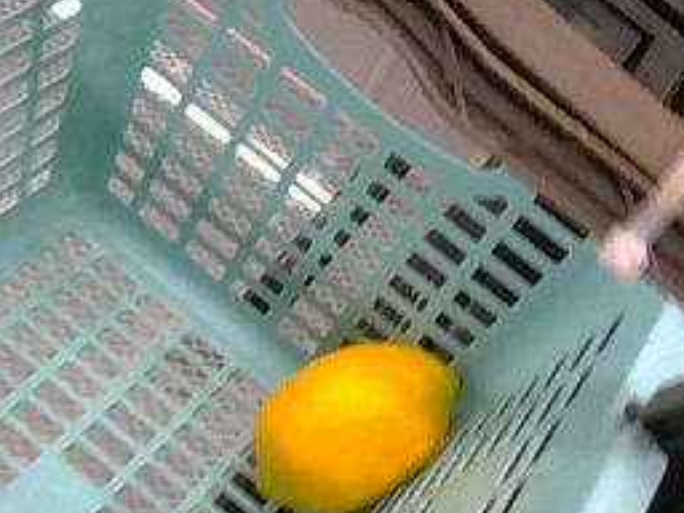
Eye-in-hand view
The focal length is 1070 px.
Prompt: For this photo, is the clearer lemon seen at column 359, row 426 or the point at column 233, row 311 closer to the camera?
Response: the clearer lemon seen at column 359, row 426

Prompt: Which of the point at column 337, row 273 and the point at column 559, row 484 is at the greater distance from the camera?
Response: the point at column 337, row 273

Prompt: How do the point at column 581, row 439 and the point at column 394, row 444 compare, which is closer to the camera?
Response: the point at column 581, row 439

